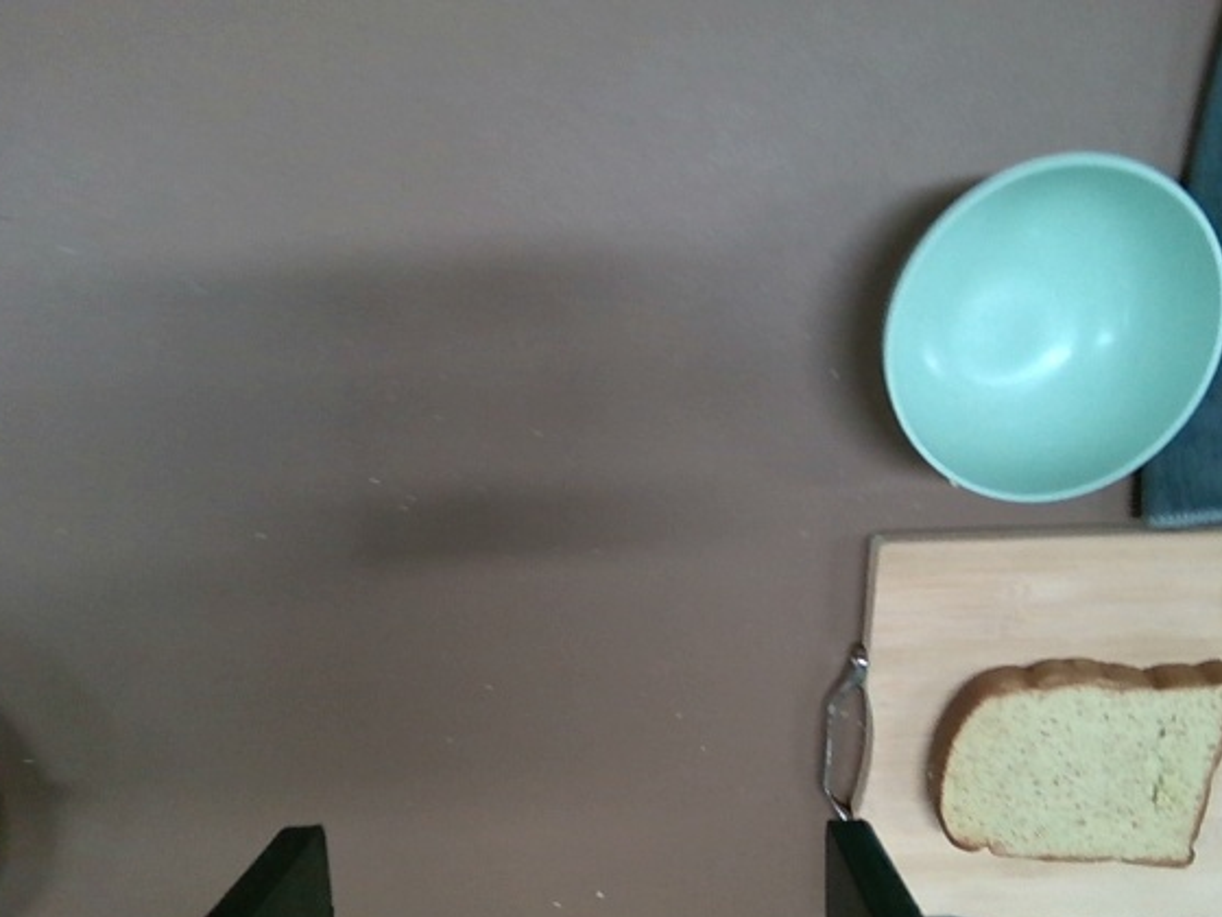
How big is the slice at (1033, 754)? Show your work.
Physical size ≈ 14.3 cm
Opposite edges: (933, 749), (1217, 765)
Apparent size = √((1217 − 933)² + (765 − 749)²) = 284 px
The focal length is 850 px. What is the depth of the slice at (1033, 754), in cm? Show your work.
Depth = focal length × physical size ÷ apparent size = 850 × 14.3 ÷ 284 = 42.8 cm
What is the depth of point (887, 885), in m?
0.122
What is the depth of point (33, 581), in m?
0.422
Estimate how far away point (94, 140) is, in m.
0.353
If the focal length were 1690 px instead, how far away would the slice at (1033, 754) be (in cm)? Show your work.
Depth = focal length × physical size ÷ apparent size = 1690 × 14.3 ÷ 284 = 85.1 cm
